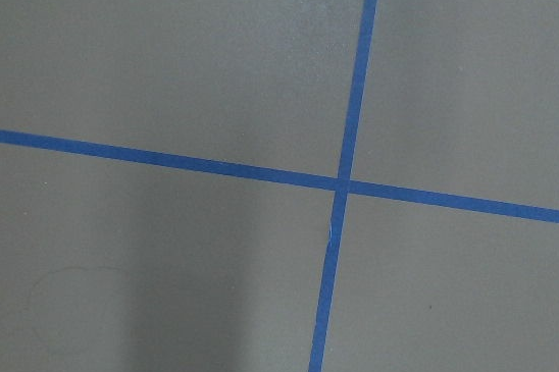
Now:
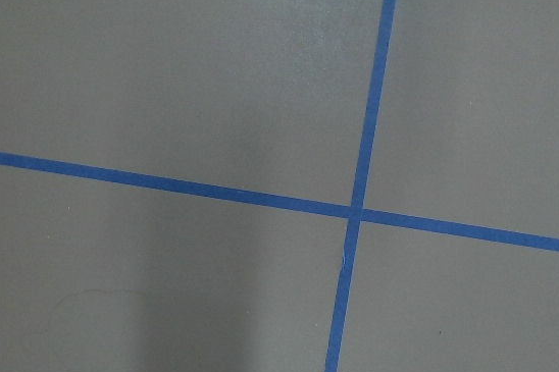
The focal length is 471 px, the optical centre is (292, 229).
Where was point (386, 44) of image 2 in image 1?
[372, 10]
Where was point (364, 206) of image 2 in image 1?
[351, 177]
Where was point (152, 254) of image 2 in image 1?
[134, 229]
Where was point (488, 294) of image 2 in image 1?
[479, 266]
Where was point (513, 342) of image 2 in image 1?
[506, 316]
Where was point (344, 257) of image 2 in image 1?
[331, 230]
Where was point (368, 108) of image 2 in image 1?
[355, 77]
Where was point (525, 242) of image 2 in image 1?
[518, 213]
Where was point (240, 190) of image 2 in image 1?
[223, 162]
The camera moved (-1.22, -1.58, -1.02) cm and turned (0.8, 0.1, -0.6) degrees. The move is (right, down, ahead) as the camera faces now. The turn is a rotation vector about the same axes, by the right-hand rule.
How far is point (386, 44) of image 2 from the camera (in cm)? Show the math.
Same point in image 1: (372, 10)
Lens distortion: small
With the camera's turn undone = (372, 10) rotated by (-0.8, -0.1, 0.6) degrees = (373, 19)
Shift in y = 19 - 44 = -25 px
Pixels from centre = 19 - 229 = -210 px
Depth = (focal length * move down - pixels from centre * move ahead) / shift = (471 * (-1.58) - (-210) * (-1.02)) / (-25) = (-744.18 - 214.2) / (-25) = -958.38 / (-25) = 38.3 cm
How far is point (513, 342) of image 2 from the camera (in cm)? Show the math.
Same point in image 1: (506, 316)
Lens distortion: small
With the camera's turn undone = (506, 316) rotated by (-0.8, -0.1, 0.6) degrees = (505, 325)
Shift in y = 325 - 342 = -17 px
Pixels from centre = 325 - 229 = 96 px
Depth = (focal length * move down - pixels from centre * move ahead) / shift = (471 * (-1.58) - 96 * (-1.02)) / (-17) = (-744.18 - (-97.92)) / (-17) = -646.26 / (-17) = 38.0 cm
